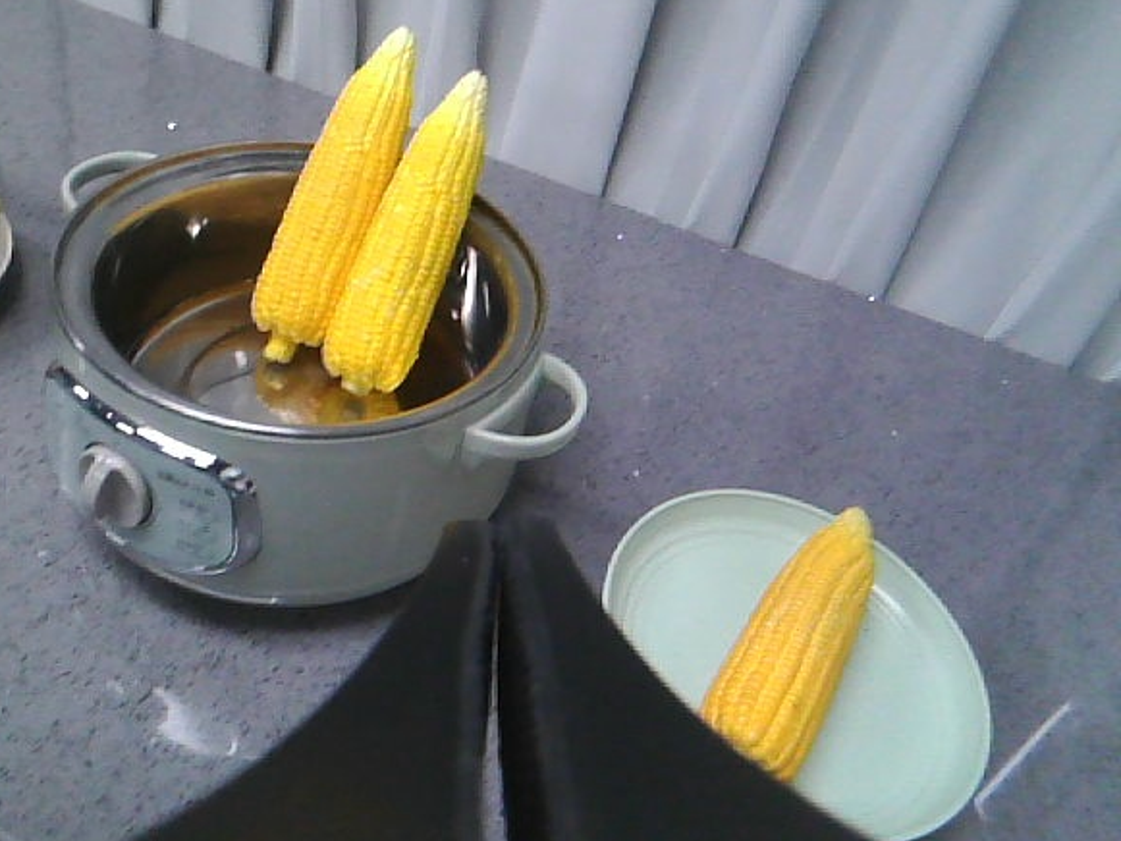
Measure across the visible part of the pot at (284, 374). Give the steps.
Physical size ≈ 23.5 cm
Opposite edges: (57, 357), (588, 397)
Size in the image = √((588 - 57)² + (397 - 357)²) = 533 px
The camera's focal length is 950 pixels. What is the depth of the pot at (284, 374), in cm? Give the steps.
Distance from the camera = focal length · physical size / size in the image = 950 · 23.5 / 533 = 41.9 cm
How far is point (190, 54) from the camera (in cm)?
90.6
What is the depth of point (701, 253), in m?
0.809
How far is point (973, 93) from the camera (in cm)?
68.2
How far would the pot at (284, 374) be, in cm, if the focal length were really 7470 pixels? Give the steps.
Distance from the camera = focal length · physical size / size in the image = 7470 · 23.5 / 533 = 329.4 cm
